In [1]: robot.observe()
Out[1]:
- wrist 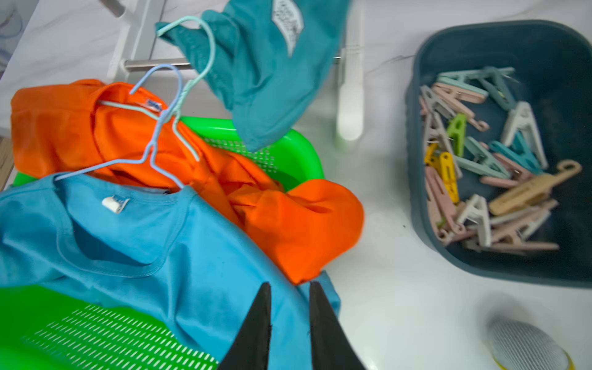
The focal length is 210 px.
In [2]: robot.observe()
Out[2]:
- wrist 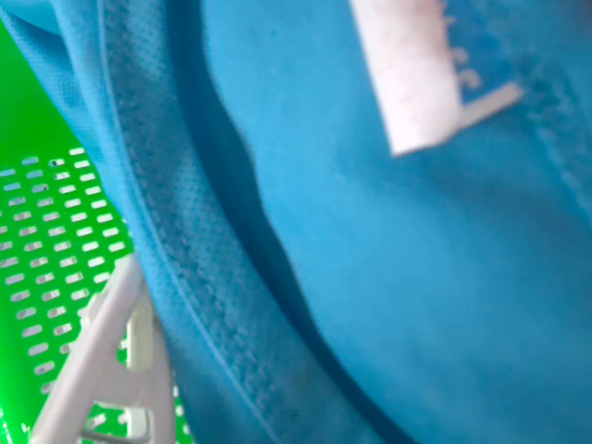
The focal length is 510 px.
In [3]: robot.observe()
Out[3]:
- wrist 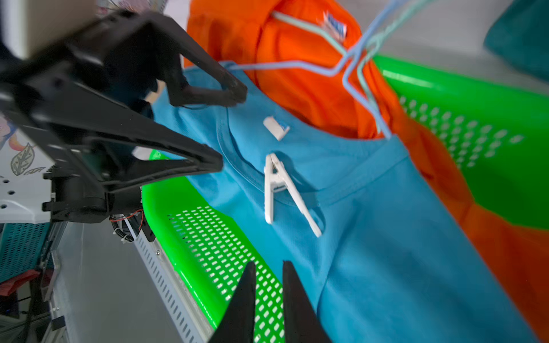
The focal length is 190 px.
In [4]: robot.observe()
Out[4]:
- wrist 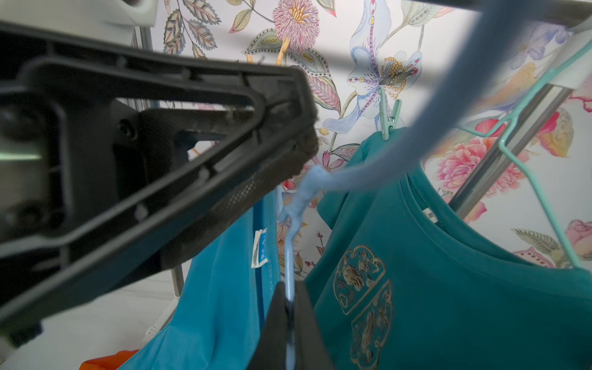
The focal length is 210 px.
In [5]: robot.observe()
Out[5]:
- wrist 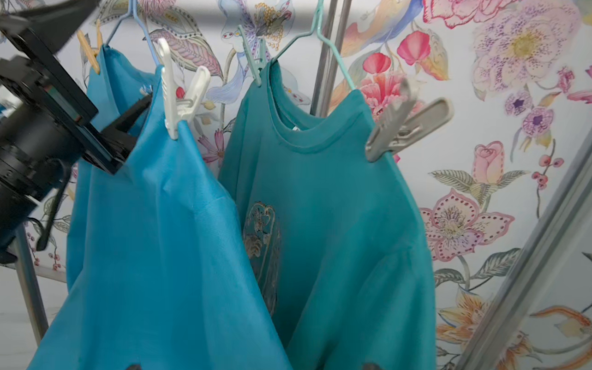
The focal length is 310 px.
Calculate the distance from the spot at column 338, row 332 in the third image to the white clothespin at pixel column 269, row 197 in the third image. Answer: 101 mm
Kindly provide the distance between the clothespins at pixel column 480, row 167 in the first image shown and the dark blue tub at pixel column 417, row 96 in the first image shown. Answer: 112 mm
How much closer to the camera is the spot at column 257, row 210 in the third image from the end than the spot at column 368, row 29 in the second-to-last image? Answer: 180 mm
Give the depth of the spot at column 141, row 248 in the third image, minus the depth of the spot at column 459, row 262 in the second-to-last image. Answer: 241 mm
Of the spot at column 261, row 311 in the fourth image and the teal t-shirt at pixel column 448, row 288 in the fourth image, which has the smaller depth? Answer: The spot at column 261, row 311 in the fourth image
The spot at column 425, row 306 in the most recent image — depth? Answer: 185 mm
